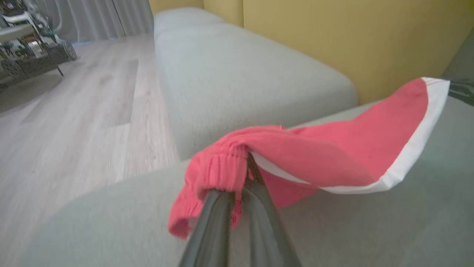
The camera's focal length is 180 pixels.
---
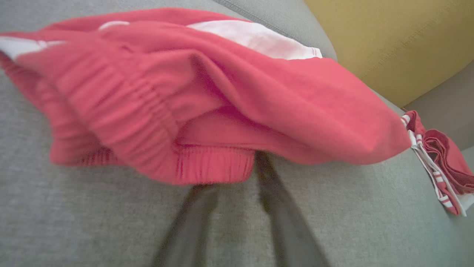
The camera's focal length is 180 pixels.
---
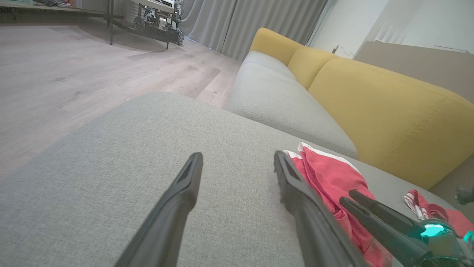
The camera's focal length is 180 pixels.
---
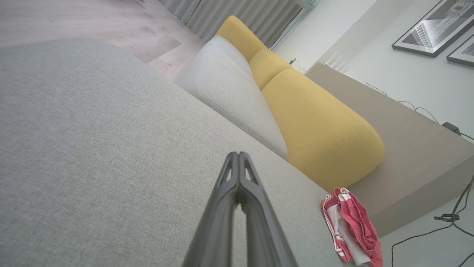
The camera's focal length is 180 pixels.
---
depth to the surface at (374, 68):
156.4 cm
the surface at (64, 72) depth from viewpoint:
24.4 cm
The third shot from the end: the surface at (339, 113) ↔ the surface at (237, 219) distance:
8.9 cm
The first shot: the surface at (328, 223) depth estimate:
19.9 cm
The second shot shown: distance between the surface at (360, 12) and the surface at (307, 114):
81.5 cm
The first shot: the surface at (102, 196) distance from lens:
26.7 cm
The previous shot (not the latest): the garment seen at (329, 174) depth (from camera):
28.2 cm
